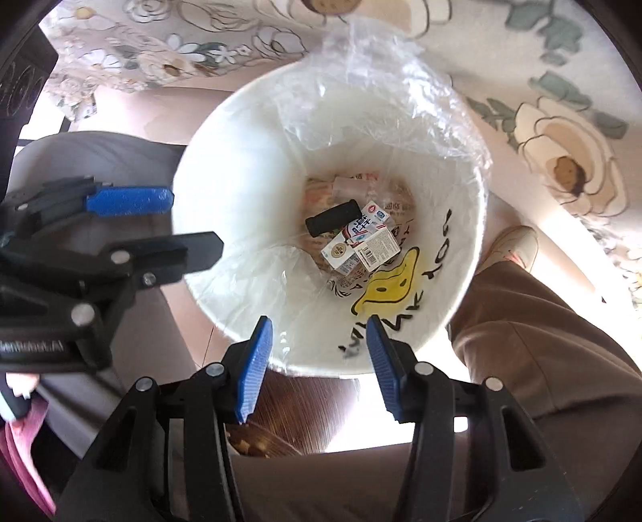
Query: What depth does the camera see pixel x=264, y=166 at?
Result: The depth is 275 mm.
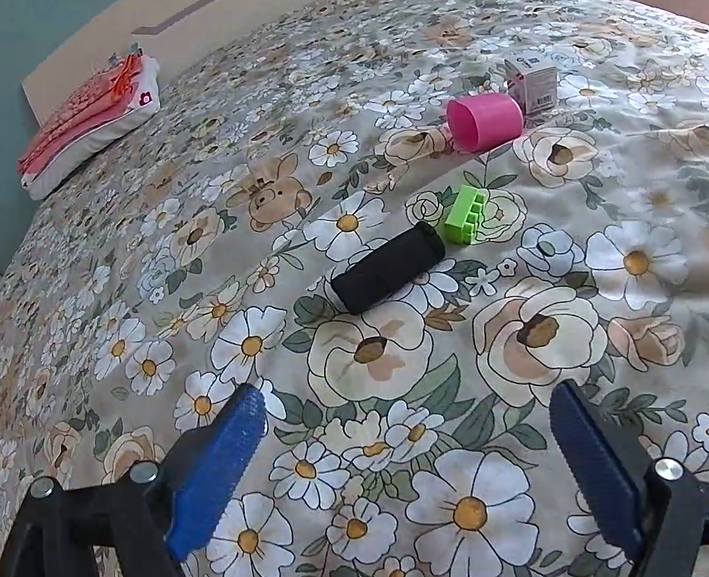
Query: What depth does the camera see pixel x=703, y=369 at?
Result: The depth is 168 mm.
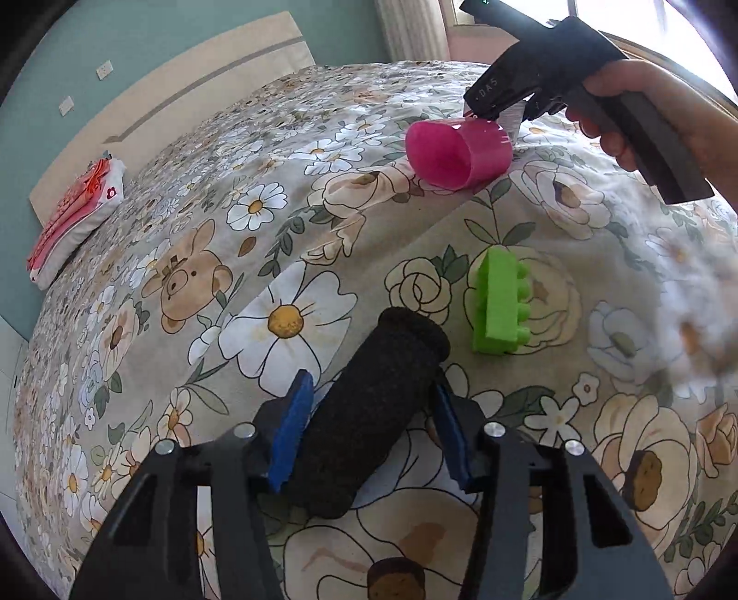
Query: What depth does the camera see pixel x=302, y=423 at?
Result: The depth is 100 mm.
